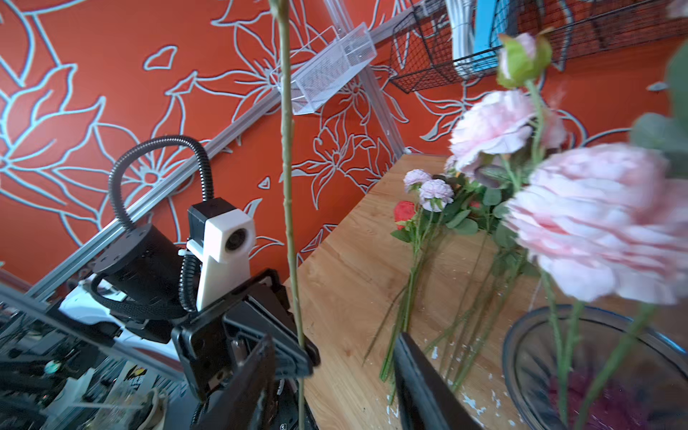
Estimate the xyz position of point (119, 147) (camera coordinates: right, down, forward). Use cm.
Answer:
(-50.5, -13.0, 56.2)

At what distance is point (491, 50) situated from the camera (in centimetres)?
35.9

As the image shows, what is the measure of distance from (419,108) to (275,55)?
46.1 centimetres

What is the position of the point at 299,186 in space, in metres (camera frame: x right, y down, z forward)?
(-0.121, -0.066, 0.806)

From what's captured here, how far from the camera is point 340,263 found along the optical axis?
70.4 cm

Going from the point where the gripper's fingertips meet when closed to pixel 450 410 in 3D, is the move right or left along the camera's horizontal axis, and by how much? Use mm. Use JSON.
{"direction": "right", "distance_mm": 29}

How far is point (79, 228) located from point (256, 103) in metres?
0.50

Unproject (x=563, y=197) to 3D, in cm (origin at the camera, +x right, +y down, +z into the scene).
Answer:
(10.8, -0.5, 11.4)

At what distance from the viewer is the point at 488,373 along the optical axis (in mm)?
357

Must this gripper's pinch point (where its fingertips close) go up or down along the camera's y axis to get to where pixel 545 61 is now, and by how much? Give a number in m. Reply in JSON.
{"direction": "up", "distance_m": 0.141}

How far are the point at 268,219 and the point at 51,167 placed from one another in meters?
0.49

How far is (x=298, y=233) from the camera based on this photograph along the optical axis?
0.84 metres

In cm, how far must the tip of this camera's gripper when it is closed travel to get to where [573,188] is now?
12.8

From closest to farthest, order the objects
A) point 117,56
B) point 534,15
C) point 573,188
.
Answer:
point 573,188 < point 534,15 < point 117,56

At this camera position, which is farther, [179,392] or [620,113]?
[179,392]

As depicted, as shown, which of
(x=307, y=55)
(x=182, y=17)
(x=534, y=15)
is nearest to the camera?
(x=534, y=15)

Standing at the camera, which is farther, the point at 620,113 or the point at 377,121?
the point at 377,121

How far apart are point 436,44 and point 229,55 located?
523mm

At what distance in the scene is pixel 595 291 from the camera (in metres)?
0.12

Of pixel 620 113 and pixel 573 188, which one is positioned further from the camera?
pixel 620 113

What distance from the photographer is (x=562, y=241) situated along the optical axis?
0.11 metres

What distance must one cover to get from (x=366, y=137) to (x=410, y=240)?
1.469 feet

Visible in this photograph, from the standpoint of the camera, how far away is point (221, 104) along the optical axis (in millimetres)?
647

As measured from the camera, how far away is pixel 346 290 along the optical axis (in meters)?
0.62

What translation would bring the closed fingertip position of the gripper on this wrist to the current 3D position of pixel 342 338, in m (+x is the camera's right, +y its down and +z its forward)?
(0.016, 0.219, 0.434)

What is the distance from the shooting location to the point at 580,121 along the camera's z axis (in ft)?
1.58

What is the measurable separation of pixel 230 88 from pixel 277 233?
0.42 meters
